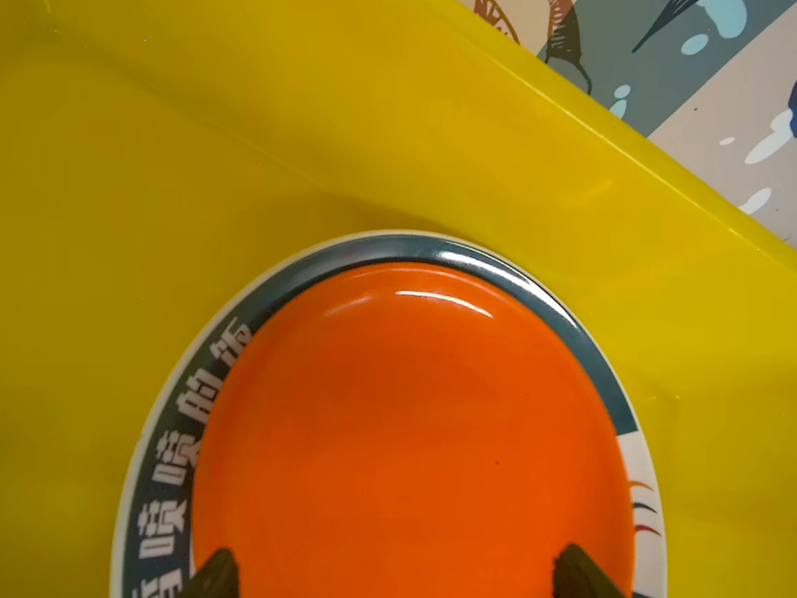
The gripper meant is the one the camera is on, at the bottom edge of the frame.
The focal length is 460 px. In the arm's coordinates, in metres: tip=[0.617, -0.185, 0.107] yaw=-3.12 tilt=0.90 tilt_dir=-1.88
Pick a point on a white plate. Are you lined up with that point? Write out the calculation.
White plate: pixel (166, 473)
Where the gripper would land if it went straight down: (320, 547)
Gap right in the picture: about -0.046 m
Gap up in the picture: about 0.020 m
Picture right, in the arm's axes = (cos(yaw), sin(yaw)) = (cos(-3.12), sin(-3.12)) = (-1.000, -0.022)
Picture up, in the arm's axes = (-sin(yaw), cos(yaw)) = (0.022, -1.000)
Move = gap right * picture right + gap up * picture up = -0.046 * (-1.000, -0.022) + 0.020 * (0.022, -1.000) = (0.046, -0.019) m
New position = tip + move = (0.617, -0.185) + (0.046, -0.019) = (0.663, -0.204) m
Length of the move = sqrt(0.046^2 + (-0.019)^2) = 0.050 m
Lined up (within 0.02 m)? 0.050 >= 0.02, so no
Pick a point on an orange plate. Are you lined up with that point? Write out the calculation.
Orange plate: pixel (408, 445)
Where the gripper would land if it went straight down: (320, 547)
Gap right in the picture: about 0.030 m
Gap up in the picture: about 0.029 m
Picture right, in the arm's axes = (cos(yaw), sin(yaw)) = (cos(-3.12), sin(-3.12)) = (-1.000, -0.022)
Picture up, in the arm's axes = (-sin(yaw), cos(yaw)) = (0.022, -1.000)
Move = gap right * picture right + gap up * picture up = 0.030 * (-1.000, -0.022) + 0.029 * (0.022, -1.000) = (-0.029, -0.030) m
New position = tip + move = (0.617, -0.185) + (-0.029, -0.030) = (0.588, -0.215) m
Length of the move = sqrt((-0.029)^2 + (-0.030)^2) = 0.042 m
Lined up (within 0.02 m)? 0.042 >= 0.02, so no
